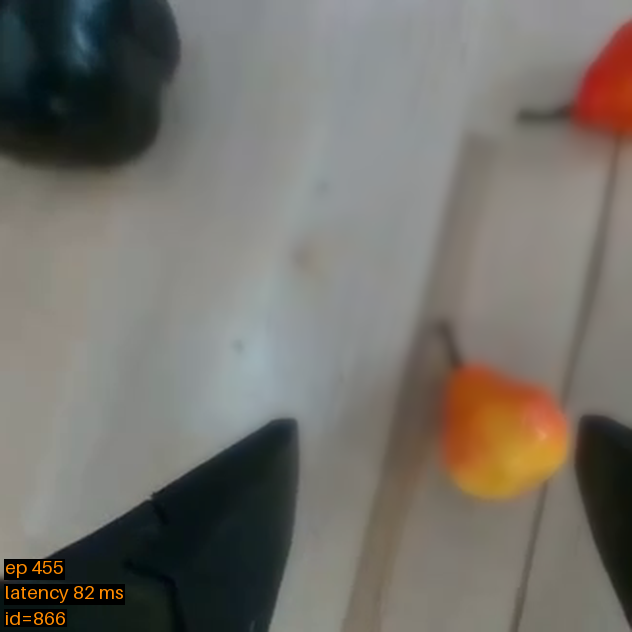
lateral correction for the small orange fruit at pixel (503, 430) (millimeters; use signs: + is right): 15
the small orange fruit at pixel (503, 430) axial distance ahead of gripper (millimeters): 35
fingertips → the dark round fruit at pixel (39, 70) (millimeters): 116
